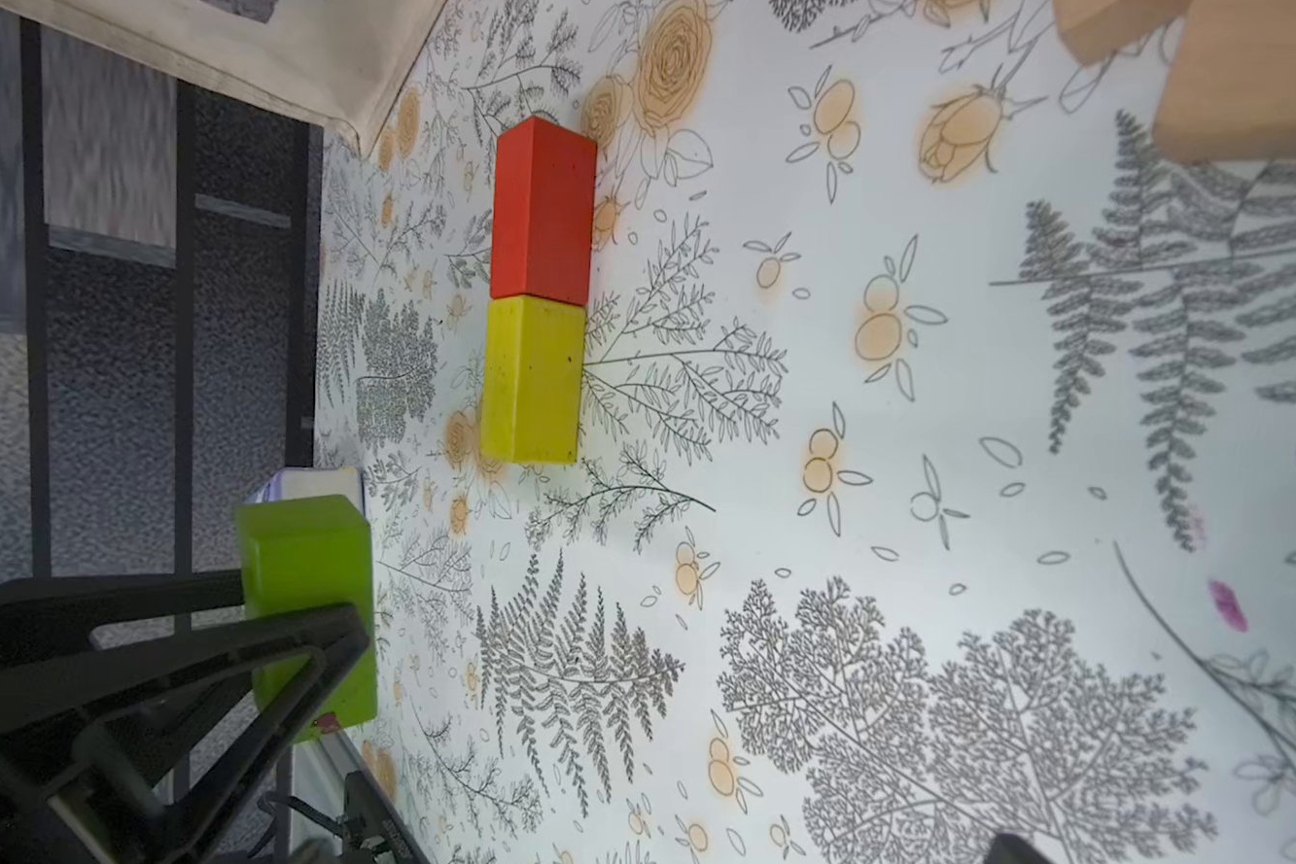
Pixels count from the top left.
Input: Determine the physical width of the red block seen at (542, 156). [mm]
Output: Probably around 38 millimeters.
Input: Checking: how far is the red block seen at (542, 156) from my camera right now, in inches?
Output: That's 9.6 inches.
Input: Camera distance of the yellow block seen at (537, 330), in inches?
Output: Roughly 9.9 inches from the viewpoint.
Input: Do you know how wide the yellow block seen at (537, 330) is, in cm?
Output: 3.8 centimeters wide.
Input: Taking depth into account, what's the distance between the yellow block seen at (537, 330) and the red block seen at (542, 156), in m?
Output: Best guess: 0.059 meters.
